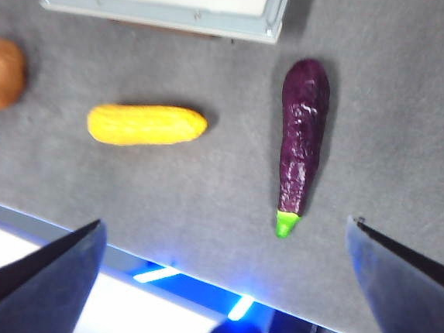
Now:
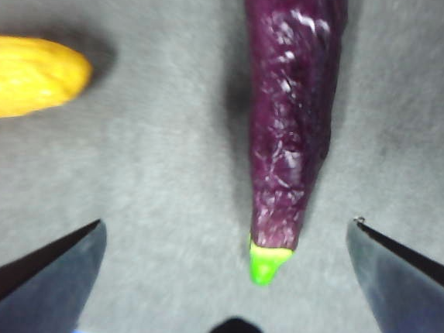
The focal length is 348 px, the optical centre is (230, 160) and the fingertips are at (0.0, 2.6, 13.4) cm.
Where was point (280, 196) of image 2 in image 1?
[293, 184]
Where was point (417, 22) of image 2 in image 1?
[364, 112]
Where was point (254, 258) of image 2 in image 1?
[278, 219]
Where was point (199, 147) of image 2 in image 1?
[255, 166]
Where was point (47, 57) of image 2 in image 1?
[191, 117]
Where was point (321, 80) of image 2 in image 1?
[313, 133]
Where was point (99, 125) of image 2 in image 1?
[204, 152]
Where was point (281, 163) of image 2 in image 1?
[294, 168]
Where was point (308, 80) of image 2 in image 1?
[307, 132]
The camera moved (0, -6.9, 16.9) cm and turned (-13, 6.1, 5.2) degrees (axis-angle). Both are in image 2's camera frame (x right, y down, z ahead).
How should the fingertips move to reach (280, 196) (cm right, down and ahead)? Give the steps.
Match in image 1: (293, 184)
Lens distortion: small
Corrected for the turn = (293, 184) rotated by (13, -6.1, -5.2) degrees = (254, 101)
Shift in y = 101 - 196 = -95 px
Pixels from centre = 101 - 160 = -59 px
Depth = (focal length · move down - pixels from centre · move ahead) / shift = (348 · (-6.9) - (-59) · 16.9) / (-95) = (-2401.2 - (-997.1)) / (-95) = -1404.1 / (-95) = 14.8 cm
Right of the camera = (x - centre x) · depth / focal length = (280 - 230) · 14.8 / 348 = 2.1 cm
Down from the camera = (y - centre y) · depth / focal length = (196 - 160) · 14.8 / 348 = 1.5 cm
Offset = (right, down, depth) - fingertips = (2.1, 1.5, 14.8) - (0.0, 2.6, 13.4) = (2.1, -1.1, 1.4) cm
Between the fingers? no
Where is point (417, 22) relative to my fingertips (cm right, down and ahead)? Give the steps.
Match in image 1: (364, 112)
Lens distortion: small
Corrected for the turn = (364, 112) rotated by (13, -6.1, -5.2) degrees = (321, 20)
Shift in x = 321 - 417 = -96 px
Pixels from centre = 321 - 230 = 91 px
Depth = (focal length · move right - pixels from centre · move ahead) / shift = (348 · 0 - 91 · 16.9) / (-96) = (0 - 1537.9) / (-96) = -1537.9 / (-96) = 16.0 cm
Right of the camera = (x - centre x) · depth / focal length = (417 - 230) · 16.0 / 348 = 8.6 cm
Down from the camera = (y - centre y) · depth / focal length = (22 - 160) · 16.0 / 348 = -6.3 cm
Offset = (right, down, depth) - fingertips = (8.6, -6.3, 16.0) - (0.0, 2.6, 13.4) = (8.6, -8.9, 2.6) cm
Between the fingers? no
